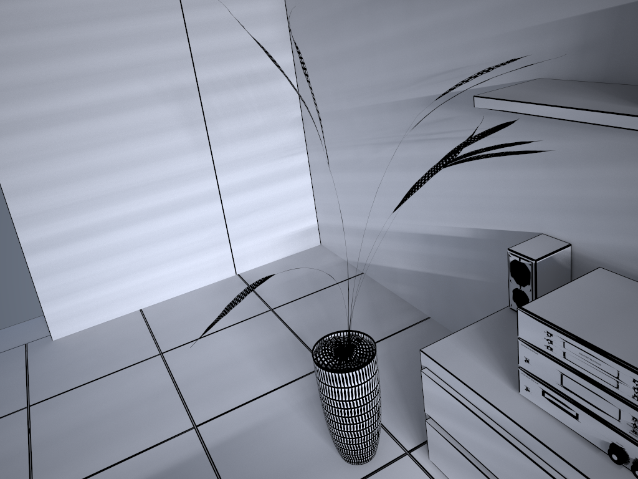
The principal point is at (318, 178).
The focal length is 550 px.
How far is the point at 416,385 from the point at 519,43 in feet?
4.58

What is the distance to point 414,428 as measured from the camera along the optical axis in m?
2.04

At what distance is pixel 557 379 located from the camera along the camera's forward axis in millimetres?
1362

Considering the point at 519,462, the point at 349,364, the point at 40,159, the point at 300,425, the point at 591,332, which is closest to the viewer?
the point at 591,332

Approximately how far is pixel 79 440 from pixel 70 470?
154 mm

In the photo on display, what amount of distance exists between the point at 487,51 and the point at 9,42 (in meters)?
2.16

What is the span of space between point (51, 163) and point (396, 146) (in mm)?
1732

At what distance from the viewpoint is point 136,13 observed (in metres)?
2.82

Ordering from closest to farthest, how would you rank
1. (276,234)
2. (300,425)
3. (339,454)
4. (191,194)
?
(339,454), (300,425), (191,194), (276,234)

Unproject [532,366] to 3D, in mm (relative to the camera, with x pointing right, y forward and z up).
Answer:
(557, 1432, -490)

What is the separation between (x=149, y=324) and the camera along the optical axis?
118 inches

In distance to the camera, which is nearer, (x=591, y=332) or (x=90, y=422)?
(x=591, y=332)

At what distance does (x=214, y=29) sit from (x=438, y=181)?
153 centimetres

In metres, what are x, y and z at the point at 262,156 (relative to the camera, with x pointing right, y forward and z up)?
(-0.34, 3.33, 0.13)

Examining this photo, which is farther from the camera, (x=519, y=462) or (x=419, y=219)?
(x=419, y=219)

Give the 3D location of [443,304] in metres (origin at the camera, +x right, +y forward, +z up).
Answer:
(0.58, 2.57, -0.59)

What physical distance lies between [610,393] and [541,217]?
76 centimetres

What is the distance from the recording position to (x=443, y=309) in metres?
2.58

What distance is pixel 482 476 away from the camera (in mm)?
1586

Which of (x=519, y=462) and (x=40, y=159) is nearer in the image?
(x=519, y=462)

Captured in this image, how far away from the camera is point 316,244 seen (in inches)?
144

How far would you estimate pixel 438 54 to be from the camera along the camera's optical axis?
2.14 m

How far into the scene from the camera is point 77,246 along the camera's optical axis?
2.93 meters
